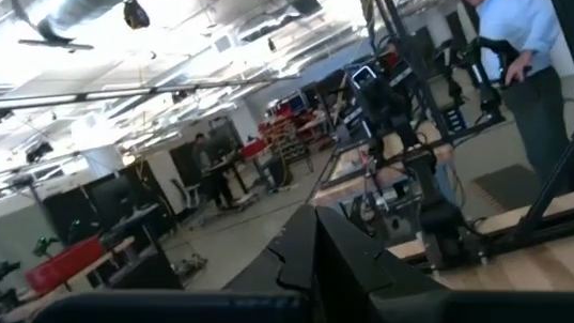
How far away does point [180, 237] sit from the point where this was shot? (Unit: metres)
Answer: 5.02 metres.
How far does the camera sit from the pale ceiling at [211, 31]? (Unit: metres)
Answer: 4.73 metres.
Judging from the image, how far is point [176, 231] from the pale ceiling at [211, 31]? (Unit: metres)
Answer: 2.86 metres.
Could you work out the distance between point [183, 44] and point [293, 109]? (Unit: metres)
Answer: 1.78 metres.
